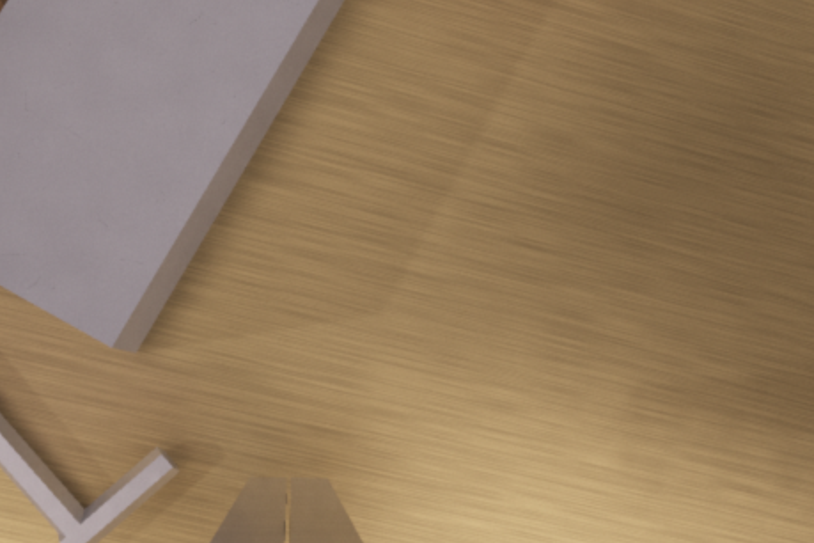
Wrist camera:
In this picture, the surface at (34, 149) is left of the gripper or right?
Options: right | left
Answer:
left
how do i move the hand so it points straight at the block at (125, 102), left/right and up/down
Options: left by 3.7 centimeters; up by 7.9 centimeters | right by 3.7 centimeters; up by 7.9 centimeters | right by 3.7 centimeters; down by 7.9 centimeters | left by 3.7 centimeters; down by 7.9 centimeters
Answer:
left by 3.7 centimeters; up by 7.9 centimeters
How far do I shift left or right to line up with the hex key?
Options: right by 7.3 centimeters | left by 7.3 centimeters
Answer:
left by 7.3 centimeters
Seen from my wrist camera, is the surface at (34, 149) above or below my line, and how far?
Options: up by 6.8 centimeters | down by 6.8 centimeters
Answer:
up by 6.8 centimeters
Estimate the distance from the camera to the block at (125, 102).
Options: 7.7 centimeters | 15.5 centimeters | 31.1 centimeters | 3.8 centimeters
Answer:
15.5 centimeters
